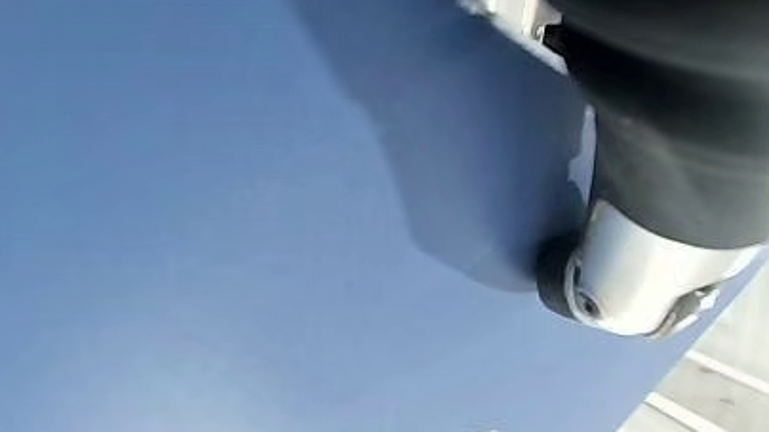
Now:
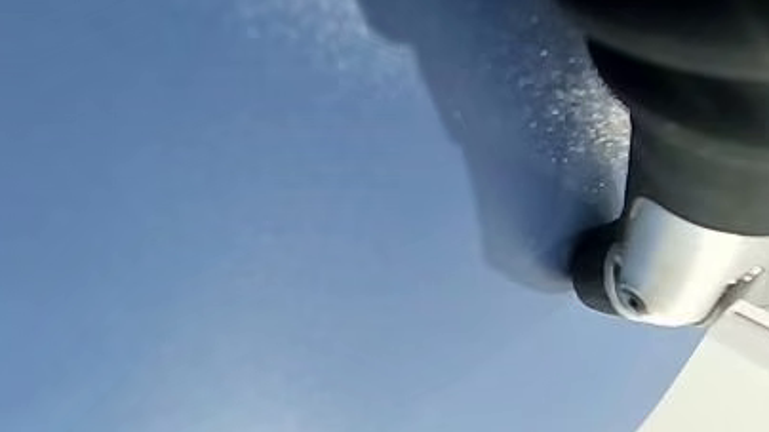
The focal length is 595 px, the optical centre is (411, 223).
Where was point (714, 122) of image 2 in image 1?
on the gripper
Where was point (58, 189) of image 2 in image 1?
out of view
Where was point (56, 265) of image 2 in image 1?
out of view
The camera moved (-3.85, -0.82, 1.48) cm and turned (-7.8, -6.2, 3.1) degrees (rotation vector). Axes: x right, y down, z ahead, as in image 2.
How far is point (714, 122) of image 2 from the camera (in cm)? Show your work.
Same point in image 1: it moves with the camera, so can't triangulate
Depth ~ 7.2 cm
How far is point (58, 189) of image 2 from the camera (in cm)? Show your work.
Same point in image 1: out of view, so can't triangulate
Depth ~ 6.5 cm
